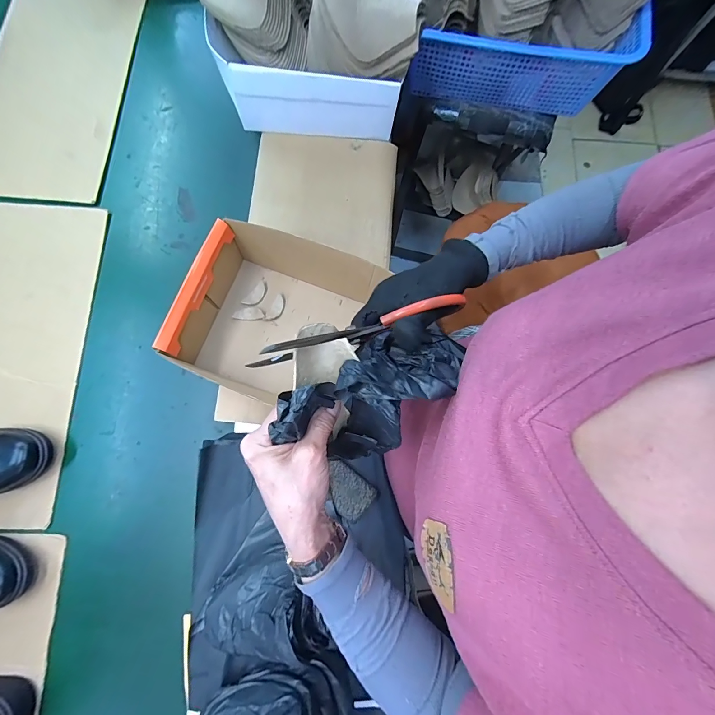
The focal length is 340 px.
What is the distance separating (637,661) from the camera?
133 millimetres

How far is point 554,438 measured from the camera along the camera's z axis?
19.9 cm

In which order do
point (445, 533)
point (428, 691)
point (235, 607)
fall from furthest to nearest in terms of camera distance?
point (235, 607) > point (428, 691) > point (445, 533)

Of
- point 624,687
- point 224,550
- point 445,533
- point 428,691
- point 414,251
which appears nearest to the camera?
point 624,687

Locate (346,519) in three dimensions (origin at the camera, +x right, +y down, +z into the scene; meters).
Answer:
(-0.013, 0.196, 0.412)

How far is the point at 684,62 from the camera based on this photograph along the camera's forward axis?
67.61 inches

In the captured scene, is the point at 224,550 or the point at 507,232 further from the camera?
the point at 224,550

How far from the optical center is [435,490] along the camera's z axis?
0.225 metres

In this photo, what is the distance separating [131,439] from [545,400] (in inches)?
22.83

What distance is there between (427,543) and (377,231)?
505 mm

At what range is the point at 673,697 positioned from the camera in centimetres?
12.4

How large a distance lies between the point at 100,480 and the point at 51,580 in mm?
143

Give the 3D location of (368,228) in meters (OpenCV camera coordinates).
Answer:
(0.019, -0.226, 0.595)

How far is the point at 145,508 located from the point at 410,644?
43.2 centimetres

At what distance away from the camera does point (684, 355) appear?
0.518 feet

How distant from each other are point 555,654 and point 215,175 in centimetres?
75.5

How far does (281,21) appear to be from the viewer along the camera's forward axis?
51.4 cm

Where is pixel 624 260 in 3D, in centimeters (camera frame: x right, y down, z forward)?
(15.7, -5.7, 20.0)

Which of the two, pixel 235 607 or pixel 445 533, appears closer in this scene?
pixel 445 533

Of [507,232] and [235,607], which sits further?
[235,607]

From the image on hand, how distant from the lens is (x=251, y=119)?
0.582 metres

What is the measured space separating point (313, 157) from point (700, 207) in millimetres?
539

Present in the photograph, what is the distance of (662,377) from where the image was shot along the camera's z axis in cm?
16.5
